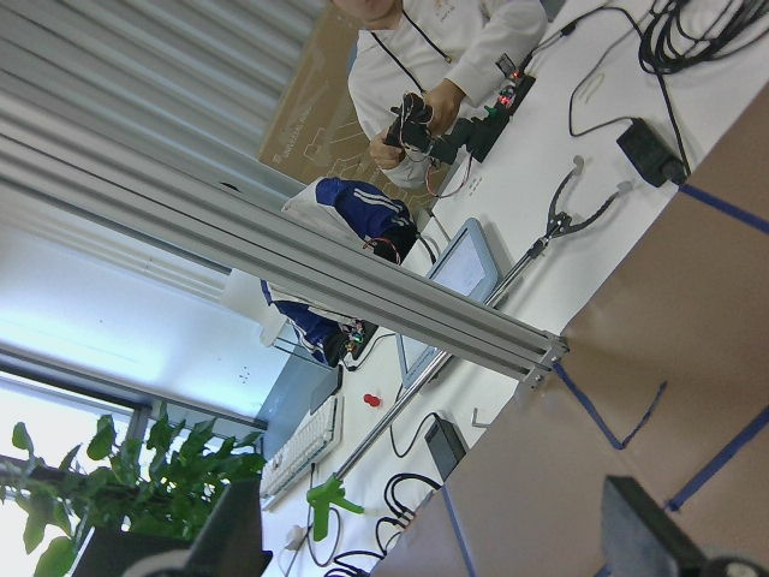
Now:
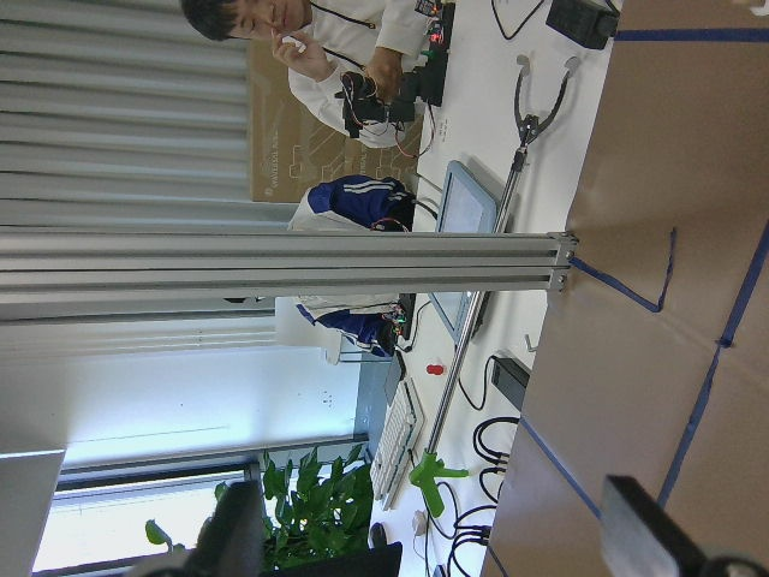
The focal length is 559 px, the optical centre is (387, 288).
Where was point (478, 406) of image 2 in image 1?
[400, 454]
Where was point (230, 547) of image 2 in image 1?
on the gripper
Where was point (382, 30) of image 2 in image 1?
[457, 67]
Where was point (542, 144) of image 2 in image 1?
[564, 243]
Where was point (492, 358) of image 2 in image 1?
[433, 415]
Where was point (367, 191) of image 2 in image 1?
[374, 204]
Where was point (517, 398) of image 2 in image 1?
[445, 465]
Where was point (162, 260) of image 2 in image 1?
[188, 206]
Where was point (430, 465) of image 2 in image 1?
[332, 490]
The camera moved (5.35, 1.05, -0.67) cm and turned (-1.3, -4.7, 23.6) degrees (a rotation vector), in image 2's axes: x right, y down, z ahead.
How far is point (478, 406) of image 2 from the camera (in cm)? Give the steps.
Match in image 1: (400, 454)
Lens distortion: small
Corrected for the turn = (400, 454) rotated by (1.3, 4.7, -23.6) degrees = (508, 414)
Disparity in x = 508 − 478 = 30 px
Pixels from centre = 508 − 387 = 121 px
Depth = (focal length × move right − pixels from centre × move ahead) / disparity = (559 × 5.35 − 121 × (-0.67)) / 30 = (2990.65 − (-81.07)) / 30 = 3071.72 / 30 = 102.4 cm
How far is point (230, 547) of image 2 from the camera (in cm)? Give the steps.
Match in image 1: it moves with the camera, so can't triangulate
Estimated depth ≈ 11.7 cm
